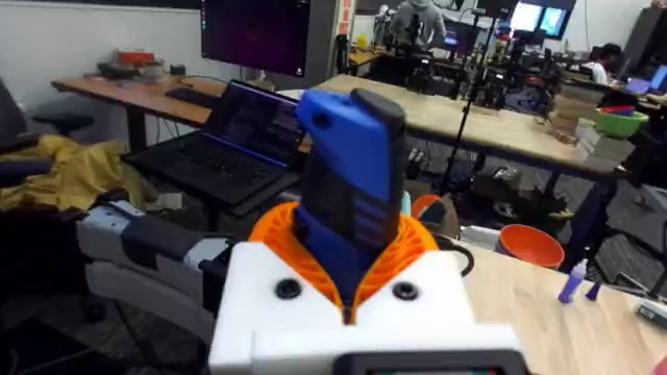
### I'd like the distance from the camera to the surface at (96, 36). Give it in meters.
roughly 1.80 m

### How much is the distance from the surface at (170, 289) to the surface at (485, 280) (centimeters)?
roughly 61 cm

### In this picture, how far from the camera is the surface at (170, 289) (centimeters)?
roughly 43 cm

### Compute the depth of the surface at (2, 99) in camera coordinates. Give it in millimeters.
roughly 1341 mm

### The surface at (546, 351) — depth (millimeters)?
roughly 643 mm

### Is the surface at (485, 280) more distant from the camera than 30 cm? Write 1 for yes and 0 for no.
1

